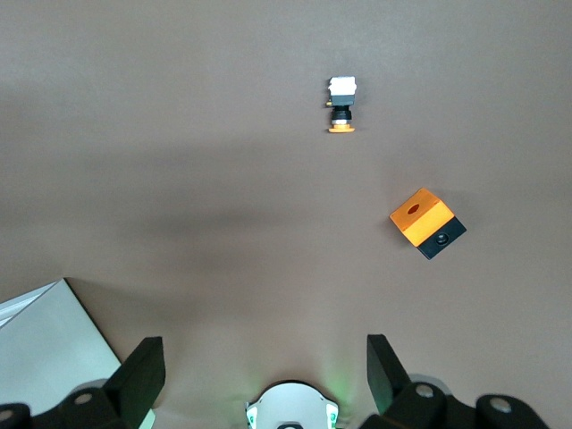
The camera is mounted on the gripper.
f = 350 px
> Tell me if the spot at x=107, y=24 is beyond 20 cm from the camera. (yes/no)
Yes
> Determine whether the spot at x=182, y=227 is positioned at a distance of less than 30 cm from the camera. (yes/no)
No
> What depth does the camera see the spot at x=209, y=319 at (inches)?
Maybe 25.5 in.
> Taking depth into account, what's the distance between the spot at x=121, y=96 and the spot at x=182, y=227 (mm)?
Just about 222 mm.
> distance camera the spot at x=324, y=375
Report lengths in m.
That's 0.690 m.
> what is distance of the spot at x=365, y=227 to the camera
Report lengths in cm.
Depth: 58.4 cm.
